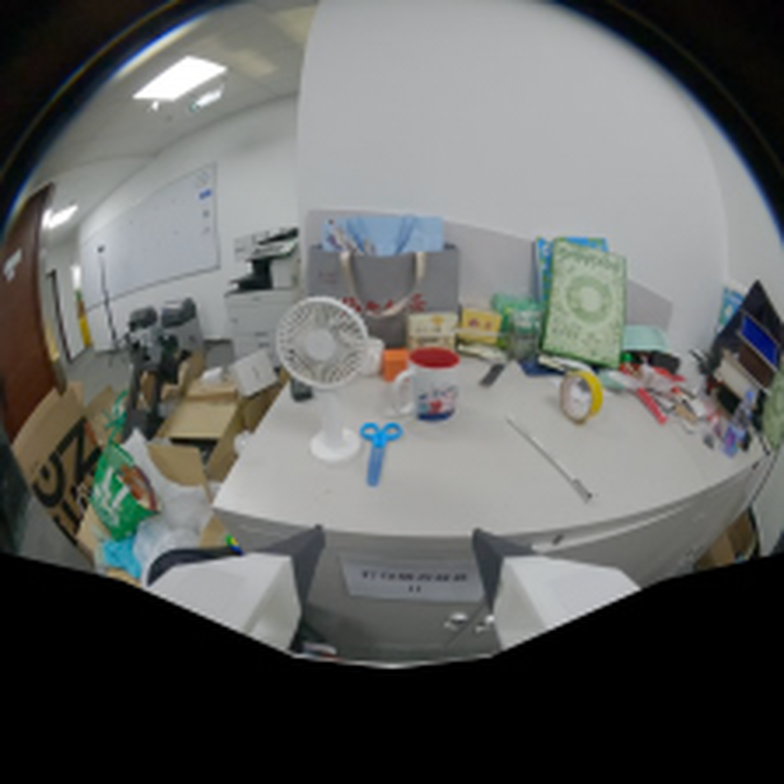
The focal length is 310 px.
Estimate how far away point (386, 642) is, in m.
0.657
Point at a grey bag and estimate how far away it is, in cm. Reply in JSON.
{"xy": [383, 288], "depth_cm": 60.1}
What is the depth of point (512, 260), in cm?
69.4
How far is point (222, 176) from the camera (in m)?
2.020
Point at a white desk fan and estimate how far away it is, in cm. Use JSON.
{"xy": [323, 341], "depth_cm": 34.4}
